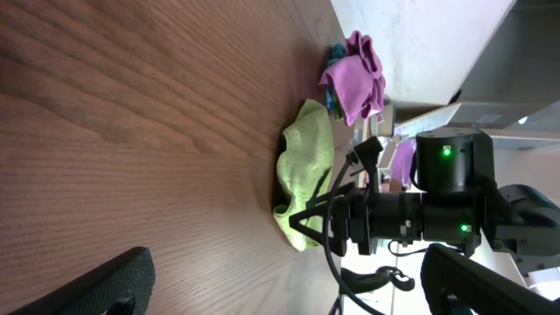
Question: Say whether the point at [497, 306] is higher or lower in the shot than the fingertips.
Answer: lower

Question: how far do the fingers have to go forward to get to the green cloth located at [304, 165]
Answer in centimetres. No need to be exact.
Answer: 31 cm

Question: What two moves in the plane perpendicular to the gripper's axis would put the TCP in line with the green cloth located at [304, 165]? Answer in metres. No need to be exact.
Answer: right by 0.03 m, down by 0.13 m

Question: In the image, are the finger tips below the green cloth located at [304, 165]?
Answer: yes

